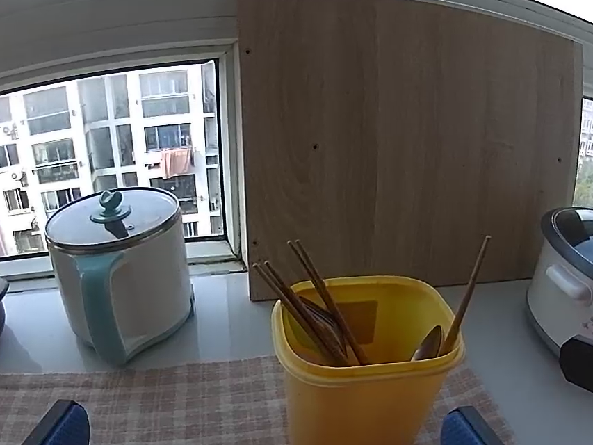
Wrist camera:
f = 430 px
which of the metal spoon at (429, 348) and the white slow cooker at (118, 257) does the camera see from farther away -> white slow cooker
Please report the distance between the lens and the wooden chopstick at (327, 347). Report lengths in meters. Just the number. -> 0.347
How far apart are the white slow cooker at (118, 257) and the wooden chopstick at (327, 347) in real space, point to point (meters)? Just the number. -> 0.223
